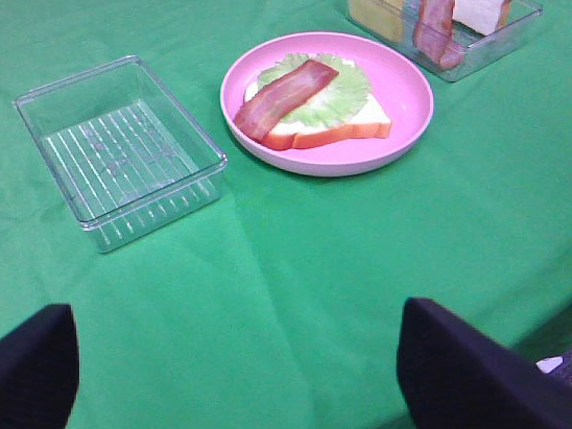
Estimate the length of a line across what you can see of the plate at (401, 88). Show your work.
True span ≈ 20.8 cm
Edges: (220, 103), (433, 103)
Apparent span = 433 - 220 = 213 px
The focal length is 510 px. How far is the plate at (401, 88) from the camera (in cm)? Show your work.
Distance = focal length · true span / apparent span = 510 · 20.8 / 213 = 49.8 cm
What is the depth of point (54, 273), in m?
0.426
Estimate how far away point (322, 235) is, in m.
0.443
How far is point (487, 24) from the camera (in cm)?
60.8
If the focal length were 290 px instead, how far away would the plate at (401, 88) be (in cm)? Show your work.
Distance = focal length · true span / apparent span = 290 · 20.8 / 213 = 28.3 cm
